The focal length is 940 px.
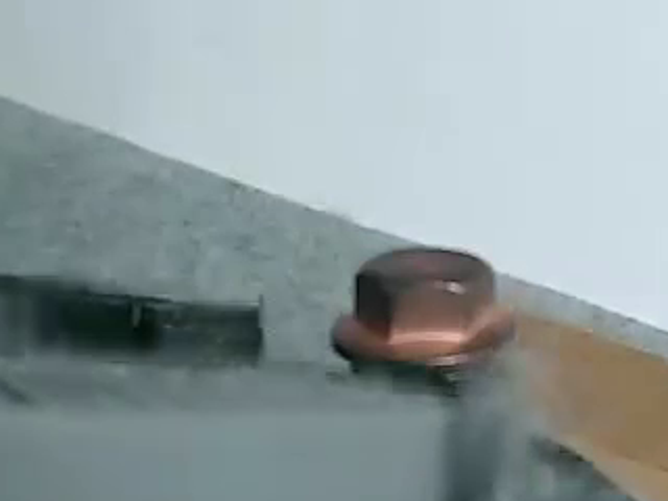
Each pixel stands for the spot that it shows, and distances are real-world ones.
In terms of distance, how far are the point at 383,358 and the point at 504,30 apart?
40.6 cm

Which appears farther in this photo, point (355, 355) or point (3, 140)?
point (3, 140)

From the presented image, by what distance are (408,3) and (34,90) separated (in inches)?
9.18

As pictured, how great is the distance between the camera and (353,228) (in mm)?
546

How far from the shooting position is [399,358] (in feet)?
0.371

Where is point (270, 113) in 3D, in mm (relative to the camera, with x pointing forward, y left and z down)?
(548, 35, -77)

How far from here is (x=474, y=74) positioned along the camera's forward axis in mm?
503

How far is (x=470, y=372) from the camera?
0.113 metres

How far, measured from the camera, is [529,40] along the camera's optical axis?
0.487 meters

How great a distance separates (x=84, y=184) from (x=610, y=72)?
0.923 ft

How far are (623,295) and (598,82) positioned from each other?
0.121 m

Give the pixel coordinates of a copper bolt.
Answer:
(420, 305)

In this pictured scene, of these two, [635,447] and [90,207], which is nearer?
[635,447]

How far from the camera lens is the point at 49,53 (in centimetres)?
58.1

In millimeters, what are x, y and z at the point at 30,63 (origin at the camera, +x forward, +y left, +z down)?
(587, 174, -108)

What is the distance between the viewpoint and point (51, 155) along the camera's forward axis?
0.545 m

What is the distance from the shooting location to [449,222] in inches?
21.06
